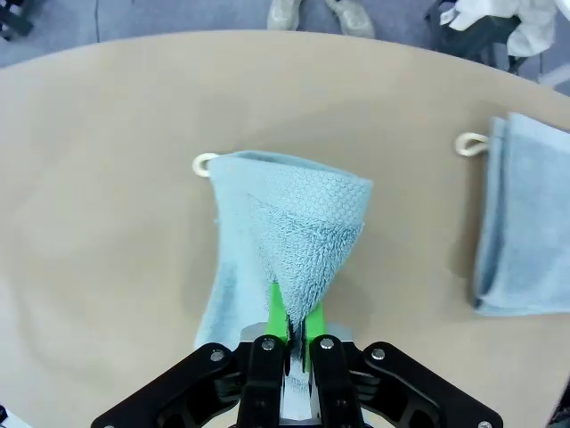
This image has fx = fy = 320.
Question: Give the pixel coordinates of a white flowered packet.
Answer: No white flowered packet in this image

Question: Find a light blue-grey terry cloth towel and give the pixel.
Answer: column 285, row 242

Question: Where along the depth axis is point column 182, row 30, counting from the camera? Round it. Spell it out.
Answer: One hundred fifteen centimetres

